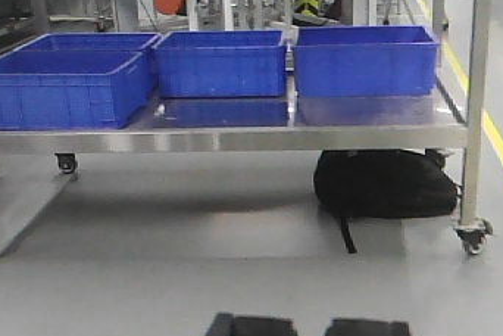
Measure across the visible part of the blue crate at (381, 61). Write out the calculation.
Actual span ≈ 45.4 cm
Endpoints: (296, 61), (436, 61)
Span in pixels = 436 - 296 = 140 px
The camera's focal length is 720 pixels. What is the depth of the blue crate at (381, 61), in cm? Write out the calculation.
Distance = focal length · actual span / span in pixels = 720 · 45.4 / 140 = 233.5 cm
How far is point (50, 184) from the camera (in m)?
2.777
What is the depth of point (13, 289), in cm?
206.6
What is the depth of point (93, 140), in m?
2.109
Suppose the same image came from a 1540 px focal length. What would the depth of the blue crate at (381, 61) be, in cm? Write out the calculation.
Distance = focal length · actual span / span in pixels = 1540 · 45.4 / 140 = 499.4 cm
